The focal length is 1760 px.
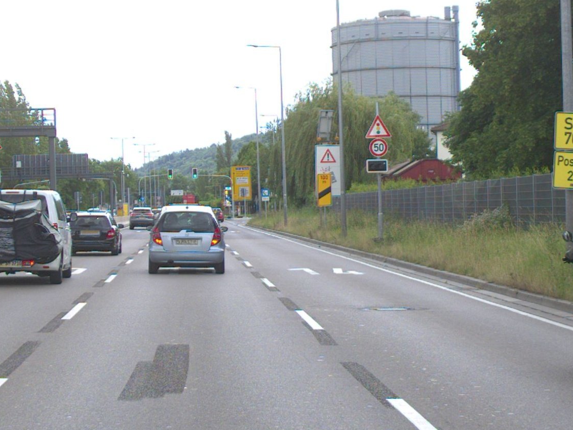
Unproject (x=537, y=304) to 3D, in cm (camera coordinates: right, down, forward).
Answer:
(389, 138, 2740)

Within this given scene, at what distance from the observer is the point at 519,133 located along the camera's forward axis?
6679 centimetres

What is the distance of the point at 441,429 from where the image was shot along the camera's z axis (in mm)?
12161

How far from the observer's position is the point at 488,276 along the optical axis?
34.7m

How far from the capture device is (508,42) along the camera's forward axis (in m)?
63.2

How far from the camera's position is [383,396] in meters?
14.2

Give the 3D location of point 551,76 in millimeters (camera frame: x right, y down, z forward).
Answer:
(9399, -4882, 62808)

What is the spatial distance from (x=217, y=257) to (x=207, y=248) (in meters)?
0.31

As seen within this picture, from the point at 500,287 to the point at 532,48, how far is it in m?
32.3

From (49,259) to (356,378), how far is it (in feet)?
57.9

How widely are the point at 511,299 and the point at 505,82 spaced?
35.7 m

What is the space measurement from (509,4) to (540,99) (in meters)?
3.74

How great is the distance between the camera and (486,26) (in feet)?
217

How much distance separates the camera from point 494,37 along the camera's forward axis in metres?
63.2

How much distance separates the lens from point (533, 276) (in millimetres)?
29840

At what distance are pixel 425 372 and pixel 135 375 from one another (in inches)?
106

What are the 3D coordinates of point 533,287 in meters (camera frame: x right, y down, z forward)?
(4.16, 1.22, 29.80)

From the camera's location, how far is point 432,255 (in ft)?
148
